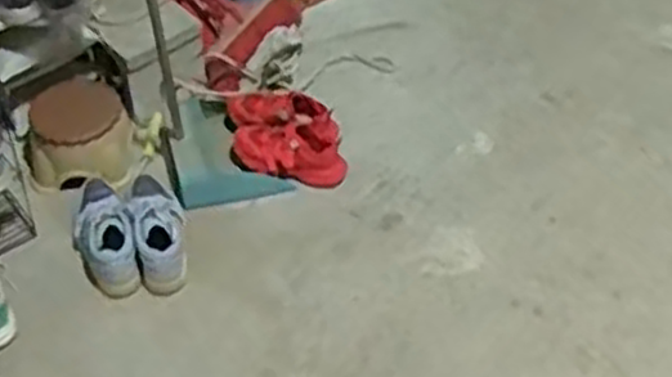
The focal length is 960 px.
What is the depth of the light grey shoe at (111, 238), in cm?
180.6
